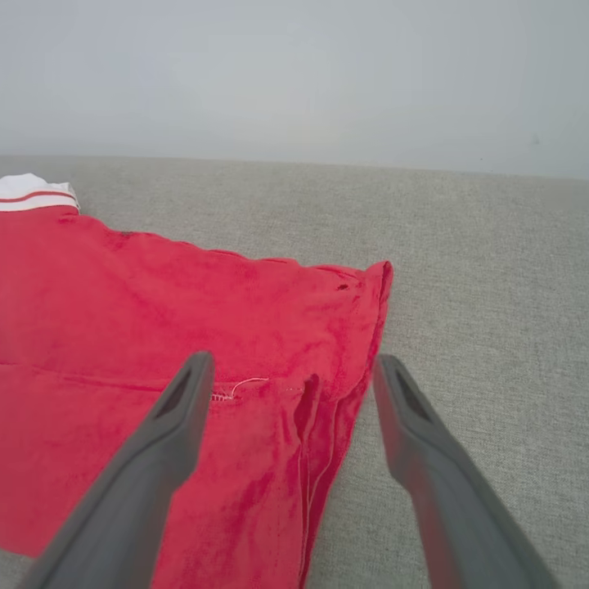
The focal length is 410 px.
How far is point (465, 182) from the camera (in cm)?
36.5
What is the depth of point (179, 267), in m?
0.30
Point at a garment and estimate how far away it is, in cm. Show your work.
Location: (91, 327)
Edges: (23, 554), (103, 224)
Size in the image = sqrt((103 - 23)^2 + (554 - 224)^2) = 340 px
Physical size ≈ 22.4 cm
Depth = focal length * physical size / size in the image = 410 * 22.4 / 340 = 27.0 cm
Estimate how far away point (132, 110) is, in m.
0.58
